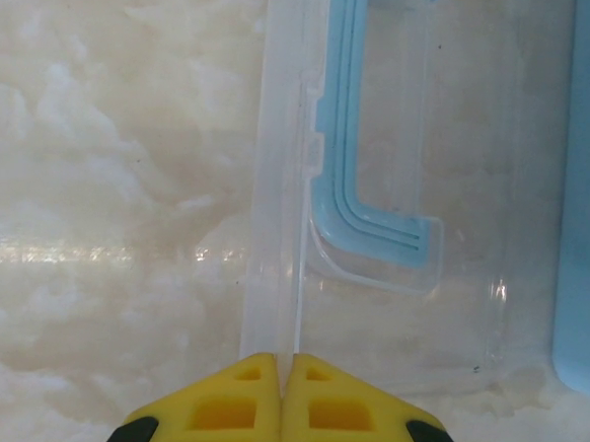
depth order the point at (287,98) vs the point at (518,101) - farther	point at (518,101)
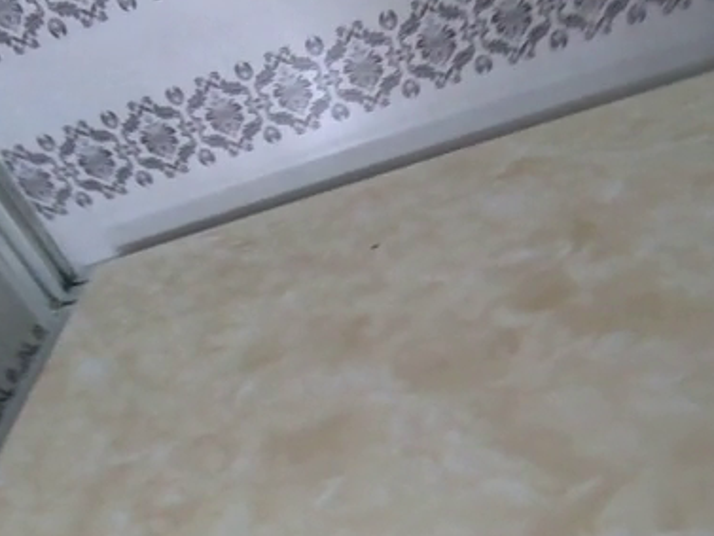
depth order the point at (91,470) vs the point at (343,178) - farther	point at (343,178)
